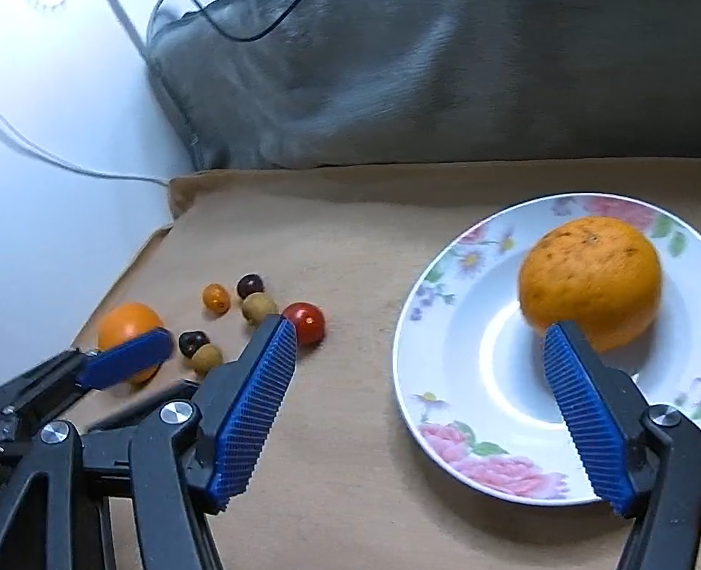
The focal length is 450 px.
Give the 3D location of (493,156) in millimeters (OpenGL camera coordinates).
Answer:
(100, 90, -294)

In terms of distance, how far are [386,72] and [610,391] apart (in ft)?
0.874

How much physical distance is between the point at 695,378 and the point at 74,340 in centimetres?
57.5

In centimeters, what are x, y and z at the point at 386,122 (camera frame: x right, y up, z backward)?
(2.4, 11.7, -30.8)

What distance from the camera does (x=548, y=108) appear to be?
0.241 metres

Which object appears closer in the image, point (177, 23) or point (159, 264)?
point (177, 23)

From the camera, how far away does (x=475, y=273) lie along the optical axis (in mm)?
259

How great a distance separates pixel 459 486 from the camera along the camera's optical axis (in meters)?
0.207

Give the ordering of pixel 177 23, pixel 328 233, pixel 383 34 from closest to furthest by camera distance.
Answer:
pixel 383 34
pixel 328 233
pixel 177 23

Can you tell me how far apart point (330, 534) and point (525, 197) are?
0.813ft

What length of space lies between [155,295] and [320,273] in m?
0.216

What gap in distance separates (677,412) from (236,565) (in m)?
0.255

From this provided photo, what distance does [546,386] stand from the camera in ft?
0.694

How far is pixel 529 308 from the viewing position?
195 mm

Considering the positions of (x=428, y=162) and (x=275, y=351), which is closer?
(x=275, y=351)

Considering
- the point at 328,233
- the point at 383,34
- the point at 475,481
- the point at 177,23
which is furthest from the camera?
the point at 177,23

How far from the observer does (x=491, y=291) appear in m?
0.254

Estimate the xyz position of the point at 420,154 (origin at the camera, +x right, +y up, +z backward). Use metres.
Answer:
(0.052, 0.099, -0.327)

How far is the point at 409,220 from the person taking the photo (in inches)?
13.30

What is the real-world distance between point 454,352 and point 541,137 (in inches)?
5.92

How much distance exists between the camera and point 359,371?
0.919ft

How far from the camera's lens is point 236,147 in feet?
1.613

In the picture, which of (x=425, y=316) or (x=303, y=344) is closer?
(x=425, y=316)
